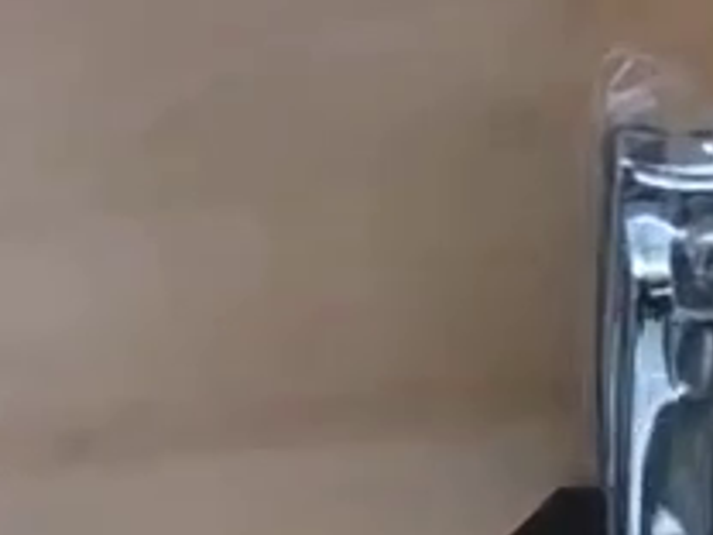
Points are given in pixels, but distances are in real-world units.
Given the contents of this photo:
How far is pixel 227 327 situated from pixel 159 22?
0.028 meters

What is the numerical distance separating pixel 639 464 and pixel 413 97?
39 millimetres

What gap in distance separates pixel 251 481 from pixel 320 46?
1.72 inches

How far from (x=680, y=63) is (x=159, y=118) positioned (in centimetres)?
4.5

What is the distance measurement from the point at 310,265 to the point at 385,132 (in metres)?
0.015

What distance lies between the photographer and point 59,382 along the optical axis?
11.4 centimetres

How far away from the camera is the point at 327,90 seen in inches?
3.87

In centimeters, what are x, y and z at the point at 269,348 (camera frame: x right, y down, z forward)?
(-0.8, 0.8, 10.8)

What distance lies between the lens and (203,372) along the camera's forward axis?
0.362 ft

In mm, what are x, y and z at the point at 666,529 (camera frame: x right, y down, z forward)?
(29, 25, 102)

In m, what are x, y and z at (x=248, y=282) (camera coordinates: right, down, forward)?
(-0.009, 0.002, 0.106)

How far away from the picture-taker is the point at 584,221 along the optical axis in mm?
97

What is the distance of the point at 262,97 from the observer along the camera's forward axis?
10.0 centimetres

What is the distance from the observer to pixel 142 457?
115 millimetres

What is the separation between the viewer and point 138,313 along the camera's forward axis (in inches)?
4.31

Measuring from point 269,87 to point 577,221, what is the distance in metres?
0.029

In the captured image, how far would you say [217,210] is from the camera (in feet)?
0.342

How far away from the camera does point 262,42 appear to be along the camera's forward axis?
98 millimetres
